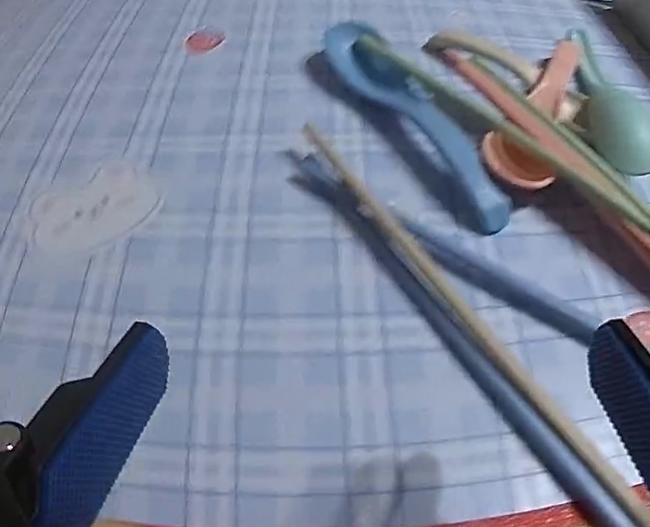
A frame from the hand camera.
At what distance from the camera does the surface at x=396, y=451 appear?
It's about 16.5 centimetres away.
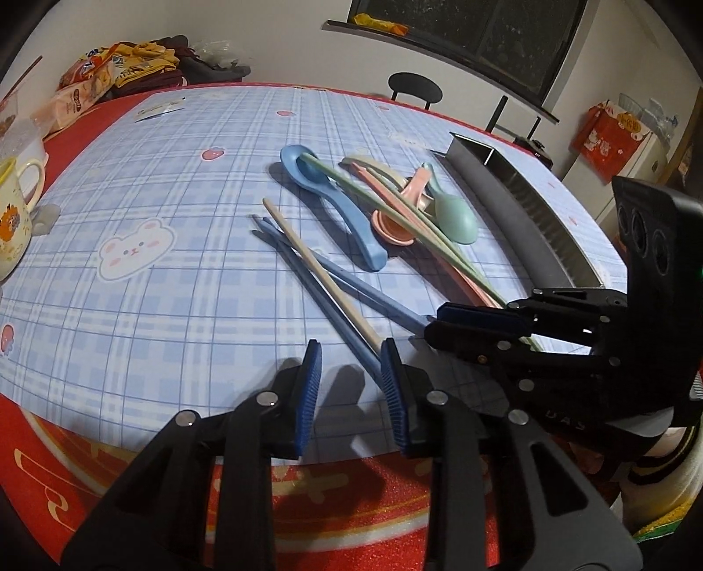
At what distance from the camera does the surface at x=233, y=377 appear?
It's about 12.1 centimetres away.
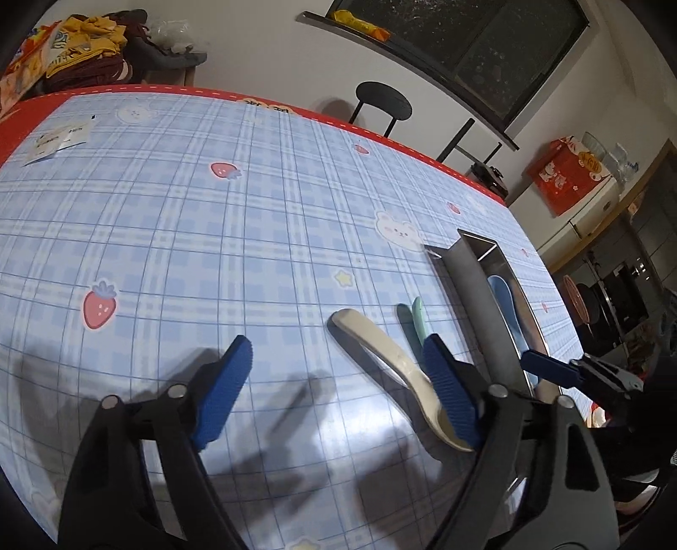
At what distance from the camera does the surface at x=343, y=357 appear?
It's about 16.2 centimetres away.
